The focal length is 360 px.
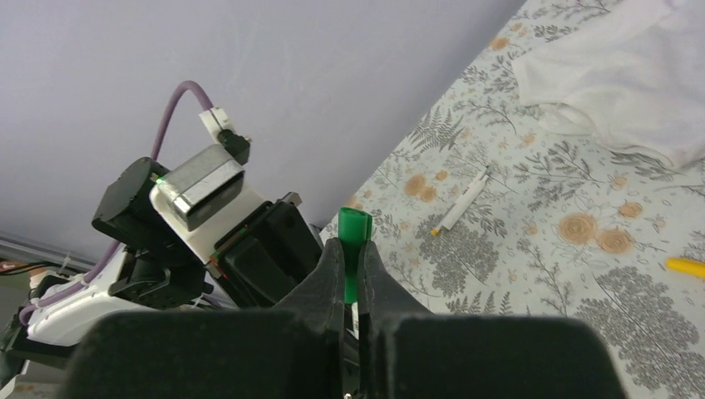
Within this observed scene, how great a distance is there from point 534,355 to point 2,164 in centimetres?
78.4

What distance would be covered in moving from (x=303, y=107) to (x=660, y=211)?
0.548m

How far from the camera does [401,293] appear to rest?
9.0cm

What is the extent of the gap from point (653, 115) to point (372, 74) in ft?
1.457

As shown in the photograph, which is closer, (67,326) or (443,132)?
(67,326)

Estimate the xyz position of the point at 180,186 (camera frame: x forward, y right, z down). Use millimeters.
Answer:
(194, -94, -9)

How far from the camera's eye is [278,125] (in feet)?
2.224

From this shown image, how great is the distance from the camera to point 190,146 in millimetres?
644

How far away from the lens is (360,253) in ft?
0.422

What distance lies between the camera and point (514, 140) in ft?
1.764

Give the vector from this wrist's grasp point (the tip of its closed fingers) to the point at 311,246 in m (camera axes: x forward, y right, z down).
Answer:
(0.099, -0.030, 0.012)

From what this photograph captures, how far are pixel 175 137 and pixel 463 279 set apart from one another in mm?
528

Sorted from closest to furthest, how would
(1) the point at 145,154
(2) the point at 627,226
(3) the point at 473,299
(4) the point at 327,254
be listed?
(4) the point at 327,254 < (2) the point at 627,226 < (3) the point at 473,299 < (1) the point at 145,154

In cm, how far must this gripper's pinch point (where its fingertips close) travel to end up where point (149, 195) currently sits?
18.3

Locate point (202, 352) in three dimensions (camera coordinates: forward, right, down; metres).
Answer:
(0.033, -0.014, 0.013)

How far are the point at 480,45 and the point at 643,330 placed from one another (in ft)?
1.921

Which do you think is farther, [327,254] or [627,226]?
[627,226]

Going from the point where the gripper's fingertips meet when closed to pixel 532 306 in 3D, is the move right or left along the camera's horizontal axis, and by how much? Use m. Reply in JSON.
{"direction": "right", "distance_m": 0.208}

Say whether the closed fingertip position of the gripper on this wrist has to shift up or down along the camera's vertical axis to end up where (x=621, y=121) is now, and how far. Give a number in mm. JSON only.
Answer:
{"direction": "up", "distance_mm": 109}

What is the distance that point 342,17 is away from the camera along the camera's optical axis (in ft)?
2.005

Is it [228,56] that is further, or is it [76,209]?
[76,209]

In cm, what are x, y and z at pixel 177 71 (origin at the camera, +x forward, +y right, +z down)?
(57.2, -28.5, -21.3)

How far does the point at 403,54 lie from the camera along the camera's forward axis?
68.3cm

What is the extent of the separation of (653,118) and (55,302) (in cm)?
68.0

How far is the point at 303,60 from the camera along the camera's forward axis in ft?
2.064

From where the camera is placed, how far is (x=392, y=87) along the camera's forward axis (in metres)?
0.714

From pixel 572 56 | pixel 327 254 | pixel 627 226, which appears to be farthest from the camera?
pixel 572 56
